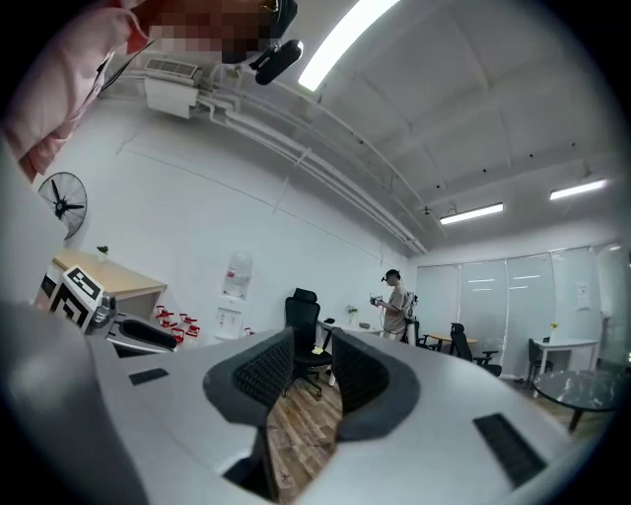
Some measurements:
Operator: Taking depth into account, what's the distance between the surface at column 200, row 260 and the surface at column 382, row 145? Answer in a sentence.
Robot: The distance is about 3.25 m.
Operator: Work out how far the surface at column 399, row 249 is from the camera's viewpoint. Tell me briefly.
Robot: Close to 3.58 m.
Operator: Given 3 m, is the surface at column 200, row 260 nearer the camera than that? Return a boolean.
Robot: True
Operator: The surface at column 270, row 228 is less than 0.8 m from camera, true? Return a boolean.
Robot: False
